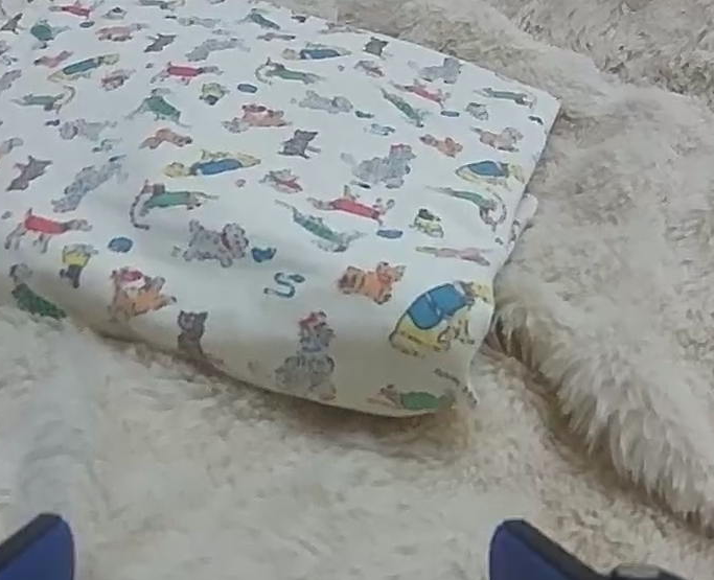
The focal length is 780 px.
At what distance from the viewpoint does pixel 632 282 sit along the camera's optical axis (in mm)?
262

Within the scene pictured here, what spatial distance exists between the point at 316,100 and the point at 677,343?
171mm

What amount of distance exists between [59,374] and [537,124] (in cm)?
22.8

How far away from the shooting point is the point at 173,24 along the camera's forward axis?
368mm

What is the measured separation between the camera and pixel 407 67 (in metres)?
0.361

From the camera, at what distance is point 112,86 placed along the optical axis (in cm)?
32.2

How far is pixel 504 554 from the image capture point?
12.2cm

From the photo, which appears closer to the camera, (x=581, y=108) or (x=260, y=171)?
(x=260, y=171)

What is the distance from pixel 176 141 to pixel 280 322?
0.101 metres

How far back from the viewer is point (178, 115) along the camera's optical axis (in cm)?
29.4

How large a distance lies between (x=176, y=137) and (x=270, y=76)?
0.211ft

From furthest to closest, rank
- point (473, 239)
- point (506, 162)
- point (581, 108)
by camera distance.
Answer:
point (581, 108), point (506, 162), point (473, 239)

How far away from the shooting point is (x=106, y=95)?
1.035ft

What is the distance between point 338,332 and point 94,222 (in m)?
0.102

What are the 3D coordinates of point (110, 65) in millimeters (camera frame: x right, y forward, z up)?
(-112, 337, 106)

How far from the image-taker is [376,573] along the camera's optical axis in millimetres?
178

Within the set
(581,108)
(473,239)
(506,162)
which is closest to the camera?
(473,239)

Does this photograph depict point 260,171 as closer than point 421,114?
Yes

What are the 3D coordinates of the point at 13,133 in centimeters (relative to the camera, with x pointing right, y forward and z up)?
(-14.3, 30.1, 6.9)

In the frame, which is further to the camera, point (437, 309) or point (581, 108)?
point (581, 108)

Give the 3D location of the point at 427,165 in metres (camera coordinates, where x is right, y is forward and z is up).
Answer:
(0.026, 0.284, 0.046)

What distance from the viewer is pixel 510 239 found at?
26.9 cm

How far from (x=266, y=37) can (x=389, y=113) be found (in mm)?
93
